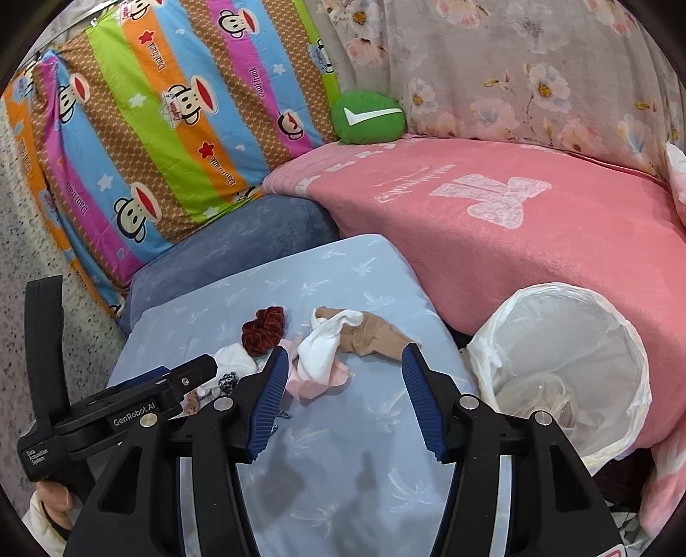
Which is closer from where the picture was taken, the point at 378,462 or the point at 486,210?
the point at 378,462

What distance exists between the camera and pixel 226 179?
0.930 metres

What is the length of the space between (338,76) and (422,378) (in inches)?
56.10

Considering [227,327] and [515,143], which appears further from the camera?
[515,143]

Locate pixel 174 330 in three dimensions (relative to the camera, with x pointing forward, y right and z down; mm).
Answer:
(467, -355, 87)

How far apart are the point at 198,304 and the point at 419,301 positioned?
445 mm

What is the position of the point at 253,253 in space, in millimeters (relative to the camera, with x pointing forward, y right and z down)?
(743, -267, -102)

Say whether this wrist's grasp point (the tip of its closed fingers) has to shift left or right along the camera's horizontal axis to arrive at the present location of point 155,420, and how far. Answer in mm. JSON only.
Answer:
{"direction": "left", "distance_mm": 61}

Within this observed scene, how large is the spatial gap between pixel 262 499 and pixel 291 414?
106 millimetres

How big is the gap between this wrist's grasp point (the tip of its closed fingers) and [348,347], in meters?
0.189

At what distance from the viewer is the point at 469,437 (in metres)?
0.061

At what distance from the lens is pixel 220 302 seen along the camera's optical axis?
0.490m

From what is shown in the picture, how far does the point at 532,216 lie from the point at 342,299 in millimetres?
370

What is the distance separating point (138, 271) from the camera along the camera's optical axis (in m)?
0.823

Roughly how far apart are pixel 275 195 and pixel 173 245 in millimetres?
468

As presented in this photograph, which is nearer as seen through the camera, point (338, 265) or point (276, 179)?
point (338, 265)

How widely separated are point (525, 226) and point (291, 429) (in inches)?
17.79

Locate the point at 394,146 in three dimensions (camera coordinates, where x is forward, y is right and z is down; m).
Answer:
(0.940, 0.197, -0.563)

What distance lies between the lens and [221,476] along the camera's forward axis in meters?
0.047

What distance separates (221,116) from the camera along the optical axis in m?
0.781

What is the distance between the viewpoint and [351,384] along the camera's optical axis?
286 mm

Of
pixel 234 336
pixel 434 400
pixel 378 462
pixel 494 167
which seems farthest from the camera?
pixel 494 167

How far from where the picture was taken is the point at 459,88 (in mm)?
743

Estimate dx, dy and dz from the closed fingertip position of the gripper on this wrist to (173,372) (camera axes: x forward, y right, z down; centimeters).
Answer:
(1.0, -11.1, 1.8)

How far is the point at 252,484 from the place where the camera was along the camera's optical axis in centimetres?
21.0

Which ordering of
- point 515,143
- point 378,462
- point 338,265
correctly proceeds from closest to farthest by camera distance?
1. point 378,462
2. point 338,265
3. point 515,143

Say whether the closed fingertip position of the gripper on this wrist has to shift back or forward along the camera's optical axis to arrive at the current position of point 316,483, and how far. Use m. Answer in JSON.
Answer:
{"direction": "forward", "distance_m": 0.074}
